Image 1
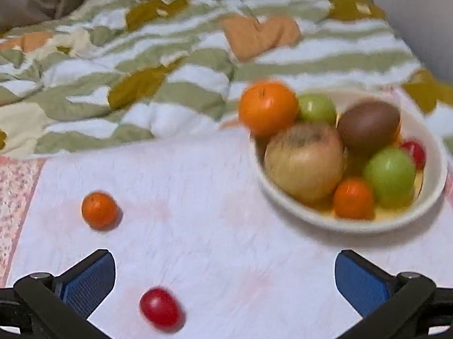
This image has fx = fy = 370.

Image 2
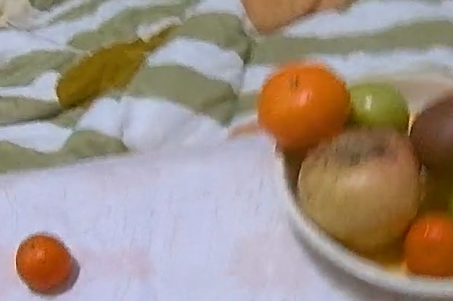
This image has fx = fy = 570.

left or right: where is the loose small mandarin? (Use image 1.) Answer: left
